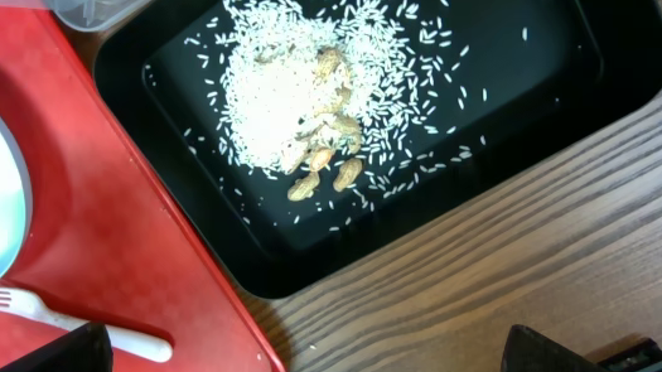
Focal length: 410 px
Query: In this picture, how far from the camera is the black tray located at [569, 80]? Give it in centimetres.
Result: 24.7 centimetres
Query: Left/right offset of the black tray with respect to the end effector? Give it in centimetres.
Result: right by 15.9 centimetres
